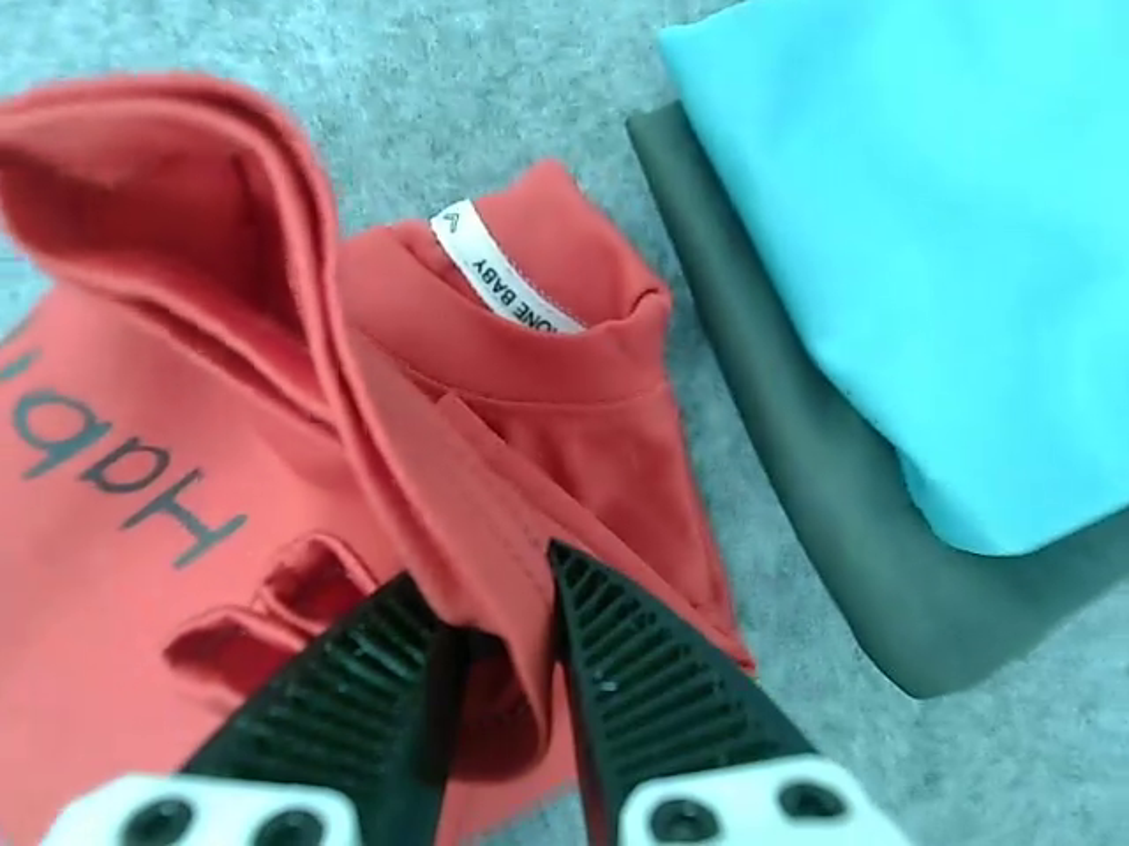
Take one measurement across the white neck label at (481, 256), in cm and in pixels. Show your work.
Real size ≈ 3.5 cm
Edge pixels: (441, 212), (548, 331)
Size in pixels = √((548 - 441)² + (331 - 212)²) = 160 px
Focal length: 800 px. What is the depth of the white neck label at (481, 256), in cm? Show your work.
Depth = focal length · real size / size in pixels = 800 · 3.5 / 160 = 17.5 cm
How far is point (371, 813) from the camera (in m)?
0.076
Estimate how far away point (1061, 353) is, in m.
0.181
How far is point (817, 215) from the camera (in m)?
0.181
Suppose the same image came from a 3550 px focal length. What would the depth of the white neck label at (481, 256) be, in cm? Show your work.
Depth = focal length · real size / size in pixels = 3550 · 3.5 / 160 = 77.7 cm
